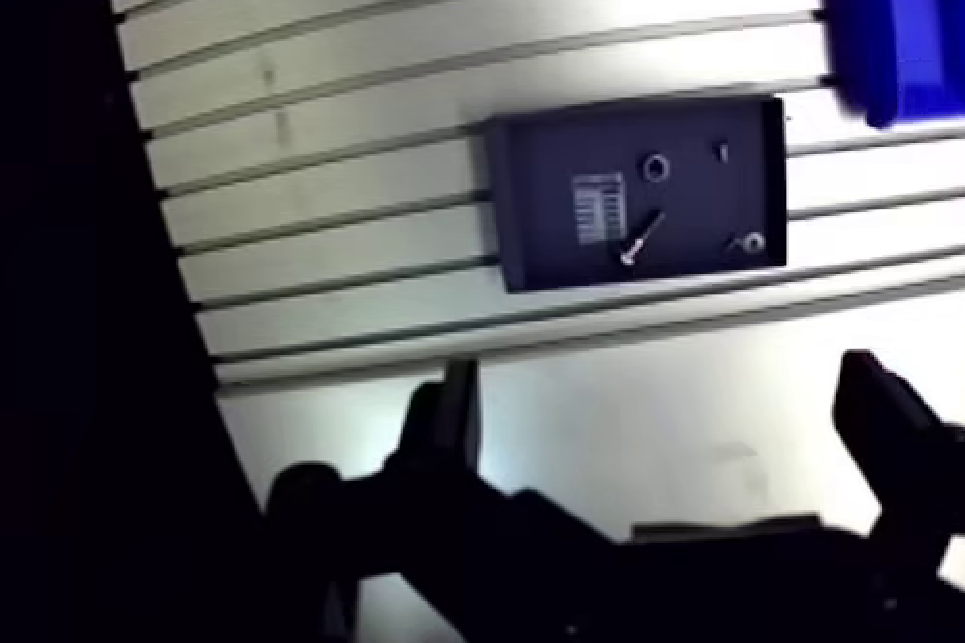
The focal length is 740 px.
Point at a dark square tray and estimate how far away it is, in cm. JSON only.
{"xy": [537, 178], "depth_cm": 53.2}
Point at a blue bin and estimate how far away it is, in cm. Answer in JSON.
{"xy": [919, 16], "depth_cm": 48.0}
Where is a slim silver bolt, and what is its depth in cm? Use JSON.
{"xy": [647, 236], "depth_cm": 53.7}
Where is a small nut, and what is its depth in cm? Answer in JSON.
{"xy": [657, 168], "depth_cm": 52.4}
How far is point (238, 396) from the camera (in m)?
0.597
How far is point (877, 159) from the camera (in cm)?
52.4
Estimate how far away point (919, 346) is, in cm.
56.6
